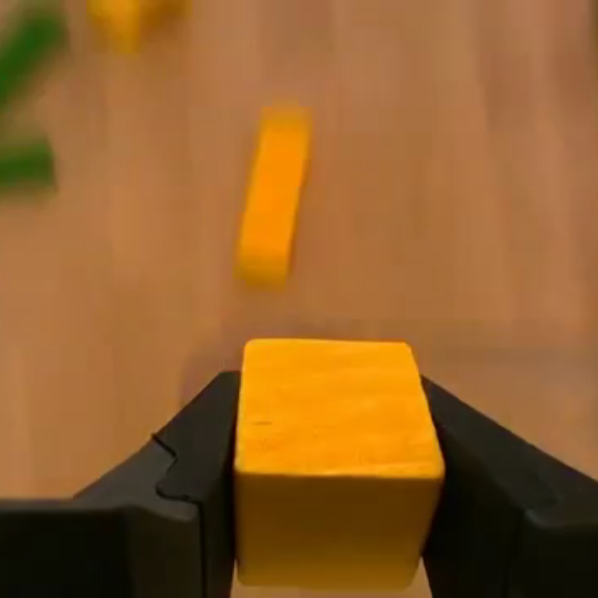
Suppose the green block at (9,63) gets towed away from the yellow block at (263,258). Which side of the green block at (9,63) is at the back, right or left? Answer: Right.
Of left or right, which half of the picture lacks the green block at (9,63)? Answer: Right.
